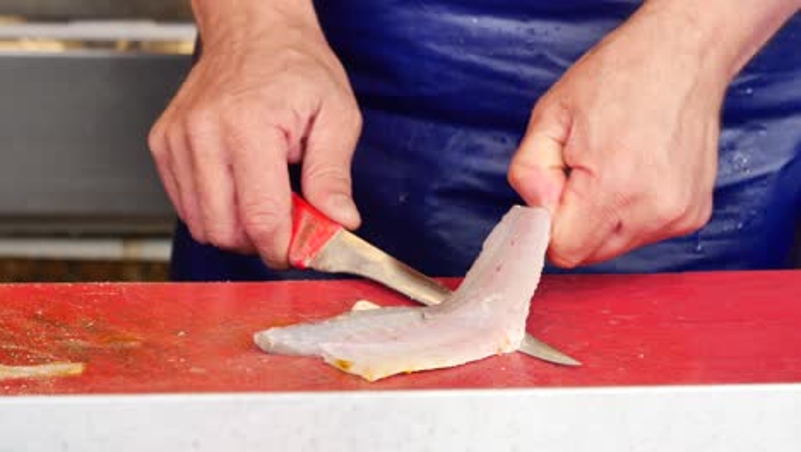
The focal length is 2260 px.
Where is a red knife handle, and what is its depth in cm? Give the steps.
Pixel: (308, 233)
Opposite edges: (303, 267), (312, 206)
Size in the image = √((312 − 303)² + (267 − 206)²) = 62 px
Actual size ≈ 3.1 cm
Depth = focal length × actual size / size in the image = 2260 × 3.1 / 62 = 113.0 cm
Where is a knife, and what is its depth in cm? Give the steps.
Pixel: (375, 266)
Opposite edges: (293, 225), (577, 365)
Size in the image = √((577 − 293)² + (365 − 225)²) = 317 px
Actual size ≈ 15.5 cm
Depth = focal length × actual size / size in the image = 2260 × 15.5 / 317 = 110.5 cm
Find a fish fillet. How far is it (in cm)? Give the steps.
Pixel: (444, 322)
Opposite edges: (266, 350), (543, 261)
Size in the image = √((543 − 266)² + (350 − 261)²) = 291 px
Actual size ≈ 12.8 cm
Depth = focal length × actual size / size in the image = 2260 × 12.8 / 291 = 99.4 cm
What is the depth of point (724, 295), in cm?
107.9
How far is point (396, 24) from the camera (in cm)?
132.2
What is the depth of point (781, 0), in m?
1.19
